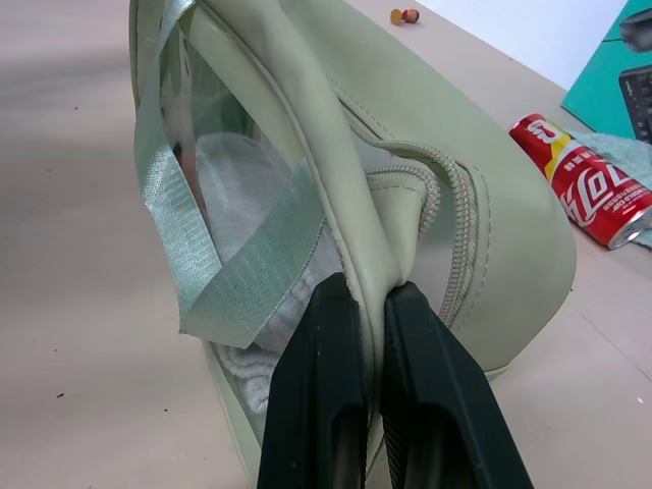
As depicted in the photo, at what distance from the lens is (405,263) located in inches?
3.22

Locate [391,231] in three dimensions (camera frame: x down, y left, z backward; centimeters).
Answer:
(-0.3, -1.6, -9.1)

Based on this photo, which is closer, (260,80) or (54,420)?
(260,80)

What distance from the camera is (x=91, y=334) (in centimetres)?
21.1

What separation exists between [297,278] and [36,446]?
151 millimetres

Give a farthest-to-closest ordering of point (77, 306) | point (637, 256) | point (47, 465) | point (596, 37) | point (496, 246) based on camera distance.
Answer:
point (596, 37) > point (637, 256) > point (77, 306) > point (47, 465) > point (496, 246)

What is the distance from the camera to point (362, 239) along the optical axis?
79mm

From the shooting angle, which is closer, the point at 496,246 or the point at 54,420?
the point at 496,246

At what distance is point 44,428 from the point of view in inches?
6.99

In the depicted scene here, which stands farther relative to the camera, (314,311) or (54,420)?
(54,420)

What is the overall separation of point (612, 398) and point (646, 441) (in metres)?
0.025

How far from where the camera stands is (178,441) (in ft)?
0.602

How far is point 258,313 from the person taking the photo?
0.419ft

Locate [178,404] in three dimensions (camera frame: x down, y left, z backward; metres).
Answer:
(0.078, 0.068, -0.195)

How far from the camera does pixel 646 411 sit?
241 millimetres

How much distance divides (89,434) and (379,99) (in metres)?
0.186

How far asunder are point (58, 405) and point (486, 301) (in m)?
0.193

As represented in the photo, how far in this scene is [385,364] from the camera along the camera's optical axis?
0.073 meters

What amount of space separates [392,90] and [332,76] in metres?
0.019

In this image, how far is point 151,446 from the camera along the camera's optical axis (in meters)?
0.180

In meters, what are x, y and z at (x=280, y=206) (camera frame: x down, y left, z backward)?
(-0.010, 0.010, -0.111)

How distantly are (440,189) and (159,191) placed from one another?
0.454 ft

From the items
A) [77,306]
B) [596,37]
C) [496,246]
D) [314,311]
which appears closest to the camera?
[314,311]
